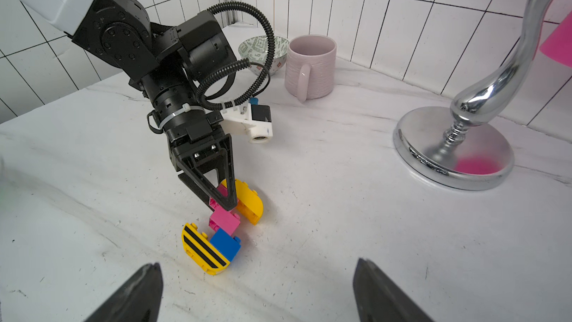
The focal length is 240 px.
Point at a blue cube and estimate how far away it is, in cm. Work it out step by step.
Pixel: (225, 242)
Opposite edges: (214, 234), (237, 252)
Apparent size = sqrt((237 - 214)^2 + (252 - 234)^2) = 29 px
Actual size: about 3.2 cm
Depth = focal length * actual size / apparent size = 240 * 3.2 / 29 = 26.5 cm
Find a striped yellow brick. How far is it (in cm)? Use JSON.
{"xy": [201, 254], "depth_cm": 26.0}
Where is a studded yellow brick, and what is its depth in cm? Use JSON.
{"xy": [248, 202], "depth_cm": 30.4}
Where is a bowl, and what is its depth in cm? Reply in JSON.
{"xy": [258, 46], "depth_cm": 56.4}
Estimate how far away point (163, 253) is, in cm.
29.5
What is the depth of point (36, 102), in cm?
58.4
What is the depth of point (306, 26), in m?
0.64
